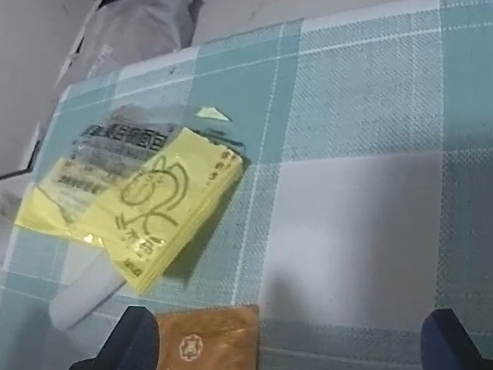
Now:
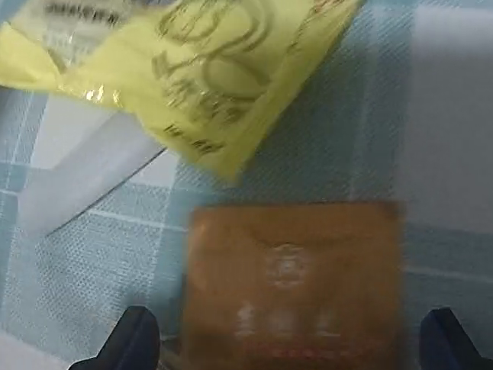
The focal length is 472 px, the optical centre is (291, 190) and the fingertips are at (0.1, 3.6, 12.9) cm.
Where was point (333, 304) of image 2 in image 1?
out of view
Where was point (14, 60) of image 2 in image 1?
[42, 214]
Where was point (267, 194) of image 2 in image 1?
[184, 302]
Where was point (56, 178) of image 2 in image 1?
[72, 291]
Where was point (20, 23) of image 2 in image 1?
[45, 187]
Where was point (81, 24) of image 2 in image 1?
[78, 192]
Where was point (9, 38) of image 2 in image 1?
[39, 198]
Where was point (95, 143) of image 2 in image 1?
[93, 269]
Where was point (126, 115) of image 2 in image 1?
[106, 252]
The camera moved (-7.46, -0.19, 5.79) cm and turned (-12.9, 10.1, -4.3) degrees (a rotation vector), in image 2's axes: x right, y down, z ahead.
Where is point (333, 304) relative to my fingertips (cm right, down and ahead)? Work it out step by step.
Same point in image 1: out of view, so can't triangulate
Depth ≈ 11.5 cm
Right of the camera = (x - centre x) * depth / focal length = (333 - 291) * 11.5 / 472 = 1.0 cm
Down from the camera = (y - centre y) * depth / focal length = (304 - 190) * 11.5 / 472 = 2.8 cm
Offset = (right, down, depth) - fingertips = (1.0, 2.8, 11.5) - (0.1, 3.6, 12.9) = (0.9, -0.8, -1.4) cm
If I closed now, would that point be between the fingertips? maybe
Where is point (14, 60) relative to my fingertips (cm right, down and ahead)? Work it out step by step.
Same point in image 1: (42, 214)
Lens distortion: large, but it mostly cancels out here
Without the rotation = (42, 214) rotated by (12.9, -10.1, 4.3) degrees = (-80, 78)
Shift in x = -80 - 14 = -94 px
Pixels from centre = -80 - 291 = -371 px
Depth = (focal length * move right - pixels from centre * move ahead) / shift = (472 * (-7.46) - (-371) * 5.79) / (-94) = (-3521.12 - (-2148.09)) / (-94) = -1373.03 / (-94) = 14.6 cm
Right of the camera ≈ -10.1 cm
Down from the camera ≈ -4.8 cm
Offset = (right, down, depth) - fingertips = (-10.1, -4.8, 14.6) - (0.1, 3.6, 12.9) = (-10.2, -8.4, 1.7) cm
If I closed now, would that point be between the fingertips? no
